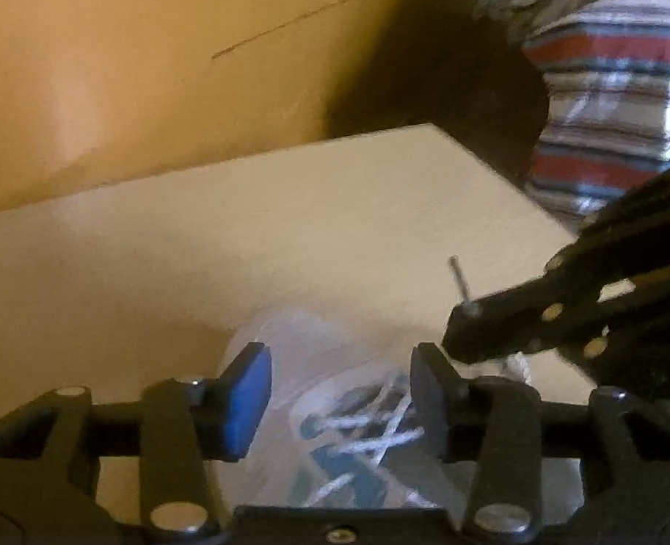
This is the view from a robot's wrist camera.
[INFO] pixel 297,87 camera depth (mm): 754
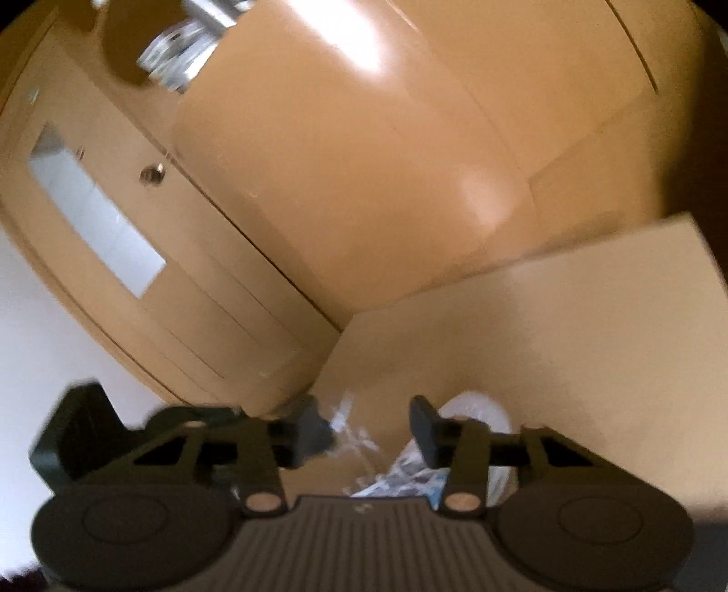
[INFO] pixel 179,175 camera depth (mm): 871
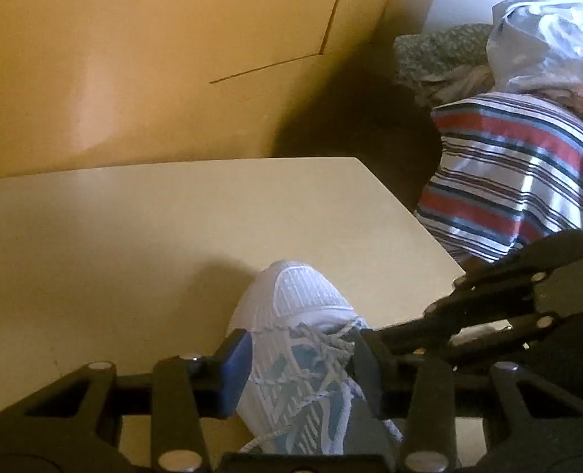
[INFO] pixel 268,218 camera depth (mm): 481
